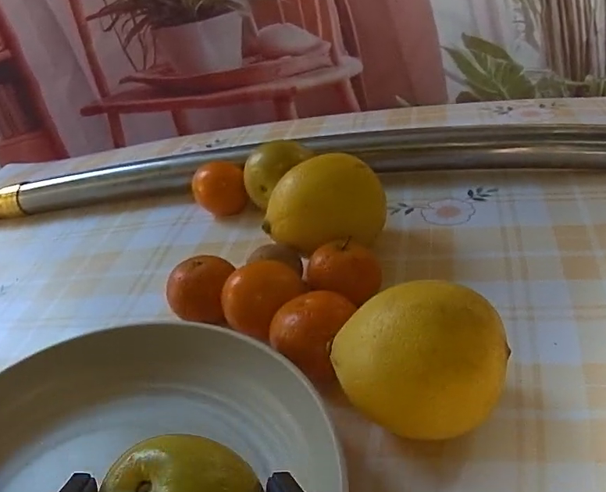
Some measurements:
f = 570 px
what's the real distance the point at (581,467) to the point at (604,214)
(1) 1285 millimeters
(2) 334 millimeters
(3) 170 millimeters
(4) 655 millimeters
(3) 170 millimeters
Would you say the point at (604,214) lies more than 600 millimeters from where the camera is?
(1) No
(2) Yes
(1) No
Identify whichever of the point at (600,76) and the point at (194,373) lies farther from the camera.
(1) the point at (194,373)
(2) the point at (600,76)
(2) the point at (600,76)
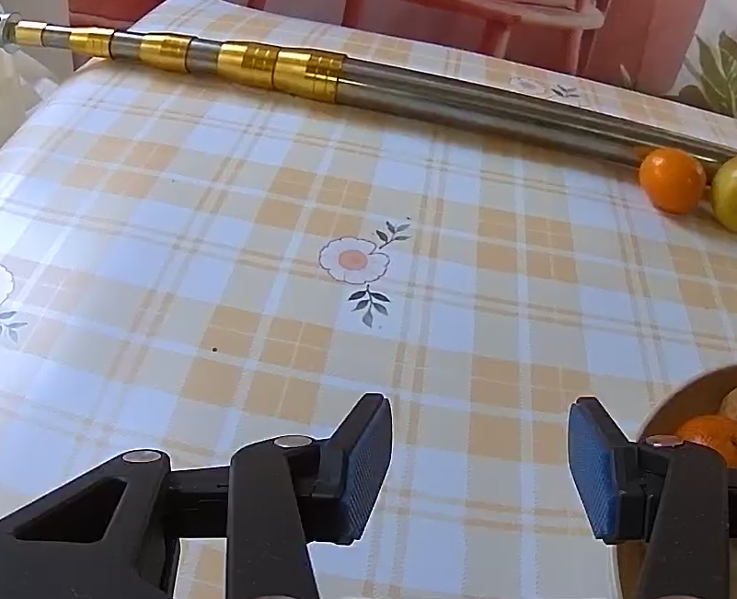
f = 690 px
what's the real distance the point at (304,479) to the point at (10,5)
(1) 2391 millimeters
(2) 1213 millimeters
(2) 1213 millimeters
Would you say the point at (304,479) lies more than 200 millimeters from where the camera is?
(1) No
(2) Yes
(1) No
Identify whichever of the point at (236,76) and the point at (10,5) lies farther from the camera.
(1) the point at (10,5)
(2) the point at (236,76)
(1) the point at (10,5)
